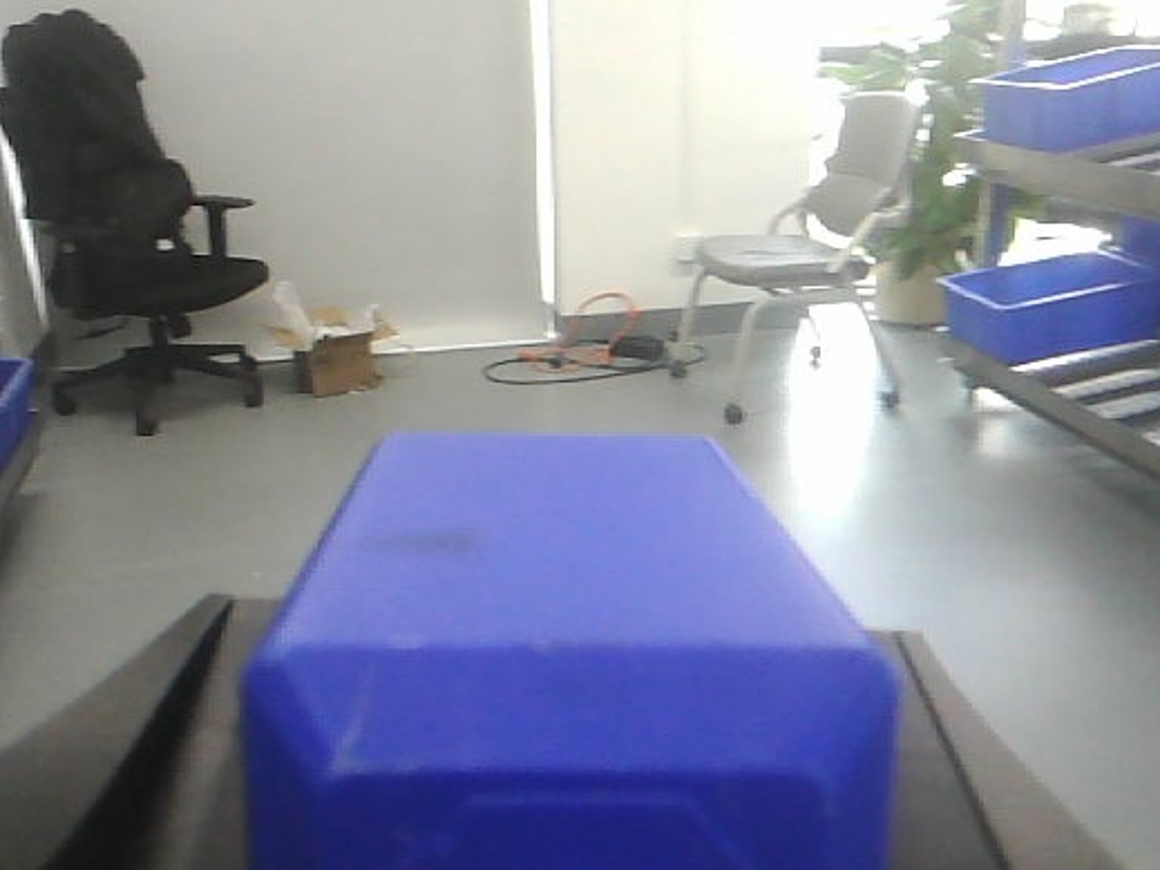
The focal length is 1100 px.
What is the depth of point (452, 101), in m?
3.46
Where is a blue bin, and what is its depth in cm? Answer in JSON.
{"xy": [568, 719], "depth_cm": 7.0}
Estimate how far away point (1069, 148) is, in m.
2.55
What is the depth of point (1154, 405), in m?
2.44
